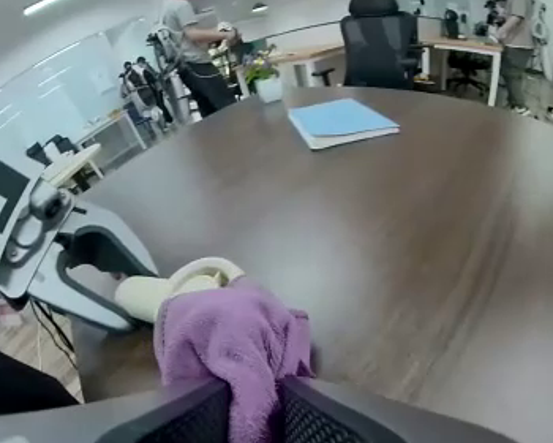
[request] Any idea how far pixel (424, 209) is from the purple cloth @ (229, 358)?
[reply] 22.6 cm
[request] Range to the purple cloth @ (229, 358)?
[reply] 9.0 cm
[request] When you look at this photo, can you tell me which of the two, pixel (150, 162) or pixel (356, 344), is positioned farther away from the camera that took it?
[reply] pixel (150, 162)
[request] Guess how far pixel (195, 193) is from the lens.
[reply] 35.6 cm
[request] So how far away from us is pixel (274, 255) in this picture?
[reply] 22.0 cm
